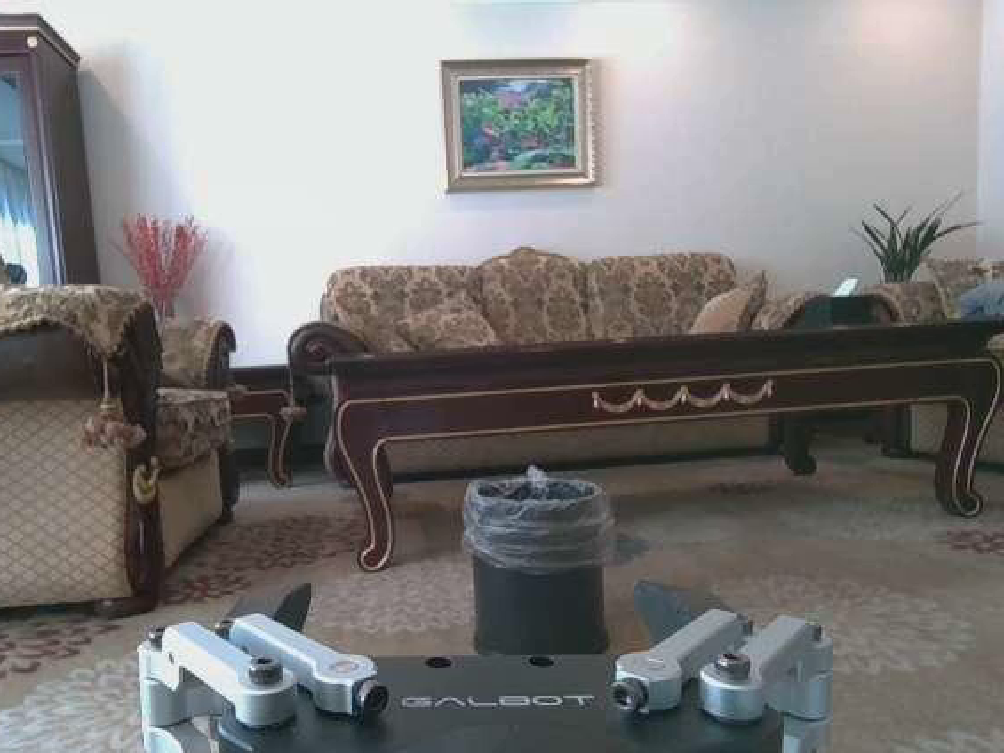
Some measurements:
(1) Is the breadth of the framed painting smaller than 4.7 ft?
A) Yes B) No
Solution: A
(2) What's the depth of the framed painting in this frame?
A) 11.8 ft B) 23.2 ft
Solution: A
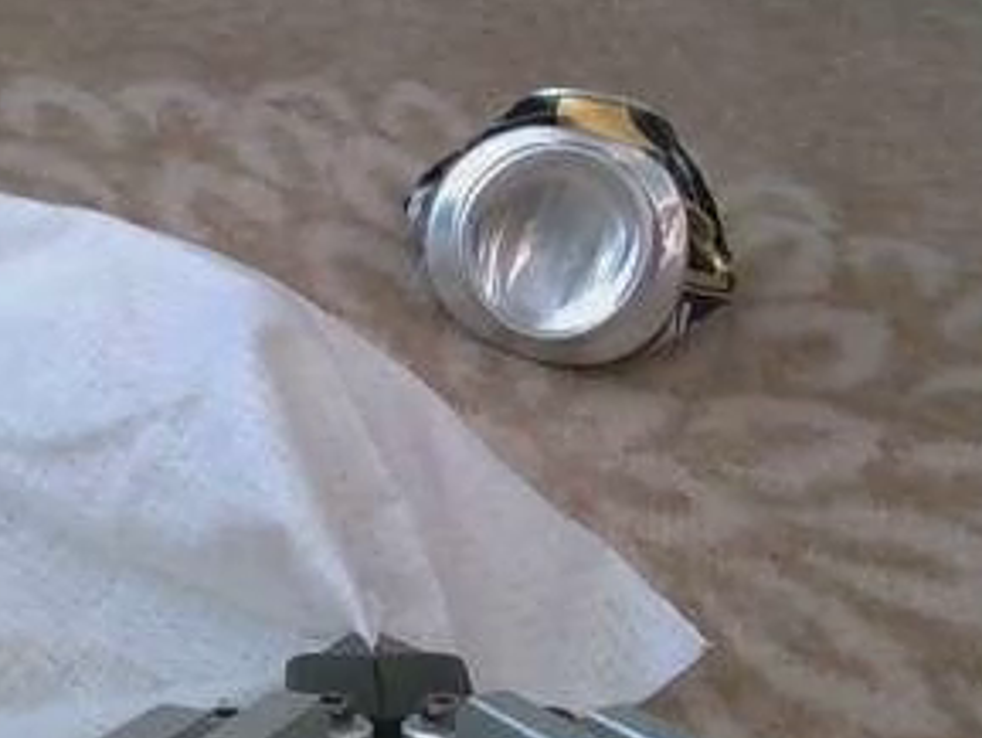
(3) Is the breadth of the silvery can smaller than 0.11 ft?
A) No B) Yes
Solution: A
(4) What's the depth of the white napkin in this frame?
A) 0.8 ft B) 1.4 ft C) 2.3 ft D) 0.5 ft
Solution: A
